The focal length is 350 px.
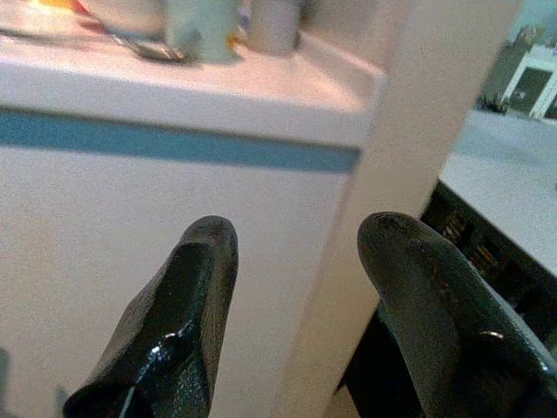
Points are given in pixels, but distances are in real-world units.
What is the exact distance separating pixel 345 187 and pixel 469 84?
0.152 metres

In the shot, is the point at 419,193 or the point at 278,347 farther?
the point at 278,347

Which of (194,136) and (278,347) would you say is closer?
(194,136)

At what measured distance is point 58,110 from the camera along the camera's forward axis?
0.282 meters

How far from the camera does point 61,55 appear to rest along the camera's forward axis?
308 mm

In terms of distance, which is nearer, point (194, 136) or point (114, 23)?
point (194, 136)

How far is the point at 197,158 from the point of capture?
13.38 inches

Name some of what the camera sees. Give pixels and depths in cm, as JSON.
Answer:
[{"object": "grey cup", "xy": [271, 23], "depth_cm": 54.4}]

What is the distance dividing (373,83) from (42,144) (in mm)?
302

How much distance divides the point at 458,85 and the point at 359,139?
102 millimetres

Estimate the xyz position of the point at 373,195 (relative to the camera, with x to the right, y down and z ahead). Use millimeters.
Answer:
(105, -9, 386)

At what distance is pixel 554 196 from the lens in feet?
1.602

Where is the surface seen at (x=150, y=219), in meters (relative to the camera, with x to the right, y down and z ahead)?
(-0.135, 0.017, 0.371)

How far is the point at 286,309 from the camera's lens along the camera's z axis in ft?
1.594

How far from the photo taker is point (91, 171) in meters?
0.332

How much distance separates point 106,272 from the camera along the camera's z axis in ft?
1.319

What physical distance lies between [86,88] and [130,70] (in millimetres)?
43

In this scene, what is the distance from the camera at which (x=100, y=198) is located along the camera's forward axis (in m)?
0.349
